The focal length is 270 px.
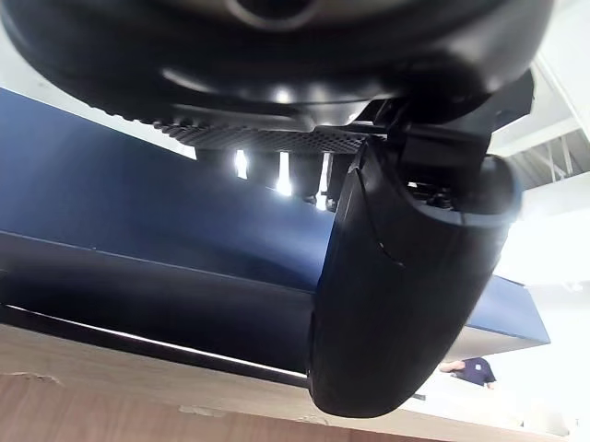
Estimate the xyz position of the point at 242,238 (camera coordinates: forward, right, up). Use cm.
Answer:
(9.3, -2.1, -0.1)

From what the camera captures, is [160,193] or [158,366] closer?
[160,193]

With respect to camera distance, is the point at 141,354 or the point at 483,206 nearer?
the point at 483,206

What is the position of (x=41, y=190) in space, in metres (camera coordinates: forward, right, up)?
(0.078, -0.074, 0.013)

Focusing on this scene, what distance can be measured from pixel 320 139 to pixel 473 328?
110mm

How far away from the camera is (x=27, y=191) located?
0.08 meters

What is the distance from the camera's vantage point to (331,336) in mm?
68

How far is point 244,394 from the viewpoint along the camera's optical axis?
15.3cm

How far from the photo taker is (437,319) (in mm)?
53

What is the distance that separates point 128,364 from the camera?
123 mm

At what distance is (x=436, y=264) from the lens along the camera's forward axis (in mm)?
45

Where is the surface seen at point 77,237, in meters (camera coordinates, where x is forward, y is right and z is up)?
(0.078, -0.064, -0.001)

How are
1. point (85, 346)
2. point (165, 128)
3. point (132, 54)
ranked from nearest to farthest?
point (132, 54) < point (165, 128) < point (85, 346)

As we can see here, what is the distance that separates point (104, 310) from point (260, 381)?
0.248 feet

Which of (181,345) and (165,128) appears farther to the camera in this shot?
(181,345)

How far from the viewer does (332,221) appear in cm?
11.0

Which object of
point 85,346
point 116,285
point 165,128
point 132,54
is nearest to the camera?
point 132,54

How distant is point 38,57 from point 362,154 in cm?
5.7

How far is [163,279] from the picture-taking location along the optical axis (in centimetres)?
8.8

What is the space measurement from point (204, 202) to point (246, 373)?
8.6 centimetres

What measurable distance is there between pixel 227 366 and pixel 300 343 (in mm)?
39

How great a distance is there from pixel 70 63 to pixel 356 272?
60mm

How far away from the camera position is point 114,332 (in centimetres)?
11.7
